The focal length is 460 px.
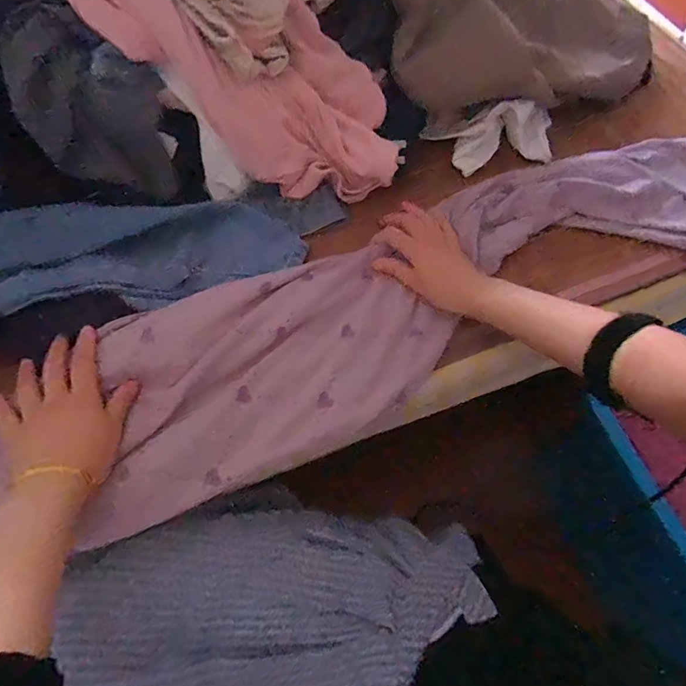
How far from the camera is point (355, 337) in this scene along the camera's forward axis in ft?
1.528

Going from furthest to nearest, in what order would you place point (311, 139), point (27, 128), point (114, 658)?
point (311, 139), point (27, 128), point (114, 658)

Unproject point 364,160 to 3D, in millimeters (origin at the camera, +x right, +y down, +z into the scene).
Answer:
(26, -215, 529)

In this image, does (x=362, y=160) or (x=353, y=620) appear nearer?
(x=353, y=620)

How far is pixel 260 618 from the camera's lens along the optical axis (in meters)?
0.426

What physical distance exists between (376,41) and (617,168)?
0.334 m

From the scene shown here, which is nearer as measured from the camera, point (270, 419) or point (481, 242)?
point (270, 419)

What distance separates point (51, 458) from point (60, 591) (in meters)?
0.101

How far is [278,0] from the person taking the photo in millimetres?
436

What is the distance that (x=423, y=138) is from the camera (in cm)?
59.3

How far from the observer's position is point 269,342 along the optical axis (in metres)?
0.447

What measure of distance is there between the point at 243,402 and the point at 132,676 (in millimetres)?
222

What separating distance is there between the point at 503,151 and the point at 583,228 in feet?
0.472

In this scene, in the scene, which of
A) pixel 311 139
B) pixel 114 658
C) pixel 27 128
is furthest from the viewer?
pixel 311 139

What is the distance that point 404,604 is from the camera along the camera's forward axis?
1.472 feet

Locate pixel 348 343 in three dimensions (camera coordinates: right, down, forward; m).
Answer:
(0.006, -0.001, 0.461)

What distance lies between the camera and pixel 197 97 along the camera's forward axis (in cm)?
46.7

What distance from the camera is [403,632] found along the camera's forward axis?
43.5cm

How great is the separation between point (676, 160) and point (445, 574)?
0.571 metres

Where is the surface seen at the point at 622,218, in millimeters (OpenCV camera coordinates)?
(337, -151, 538)

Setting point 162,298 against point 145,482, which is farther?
point 162,298

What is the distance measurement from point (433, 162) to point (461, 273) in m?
0.199

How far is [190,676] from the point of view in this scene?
40.2 cm
